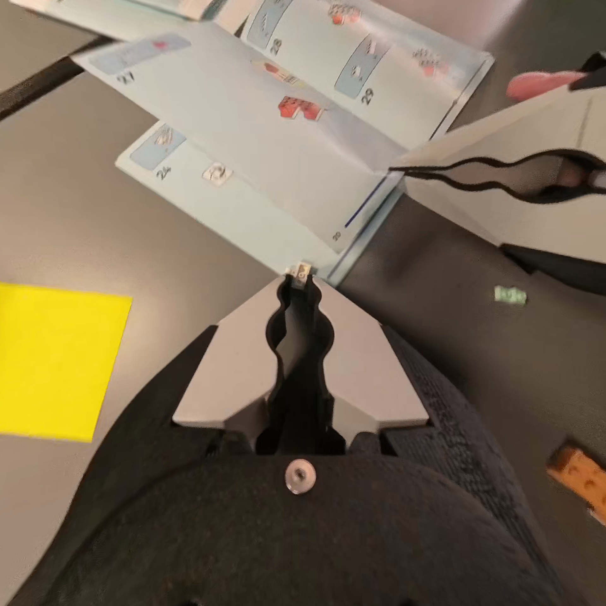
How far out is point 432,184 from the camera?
11.9cm

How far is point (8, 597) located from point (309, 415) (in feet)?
0.511

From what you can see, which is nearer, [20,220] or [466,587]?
[466,587]

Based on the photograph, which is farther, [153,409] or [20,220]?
[20,220]

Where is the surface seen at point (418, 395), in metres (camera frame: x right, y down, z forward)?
(0.032, 0.026, 0.071)

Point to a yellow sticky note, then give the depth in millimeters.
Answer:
(56,357), 141 millimeters

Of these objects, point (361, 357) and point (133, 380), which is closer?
point (361, 357)

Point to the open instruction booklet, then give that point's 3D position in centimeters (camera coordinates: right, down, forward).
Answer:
(262, 137), at (-2.8, -11.3, 17.3)

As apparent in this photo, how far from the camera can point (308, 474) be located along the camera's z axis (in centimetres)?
5.2

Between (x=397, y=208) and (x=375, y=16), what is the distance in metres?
0.171

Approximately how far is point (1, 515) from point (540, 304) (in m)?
0.308

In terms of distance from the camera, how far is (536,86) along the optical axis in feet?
0.379

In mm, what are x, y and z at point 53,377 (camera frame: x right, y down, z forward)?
(-136, 41, 138)

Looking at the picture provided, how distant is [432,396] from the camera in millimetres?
70

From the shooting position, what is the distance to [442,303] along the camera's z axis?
0.504ft

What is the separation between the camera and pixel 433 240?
0.539 feet

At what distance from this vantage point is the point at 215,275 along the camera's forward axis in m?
0.155

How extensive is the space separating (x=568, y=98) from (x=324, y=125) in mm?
128

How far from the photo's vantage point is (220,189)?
16.7 centimetres
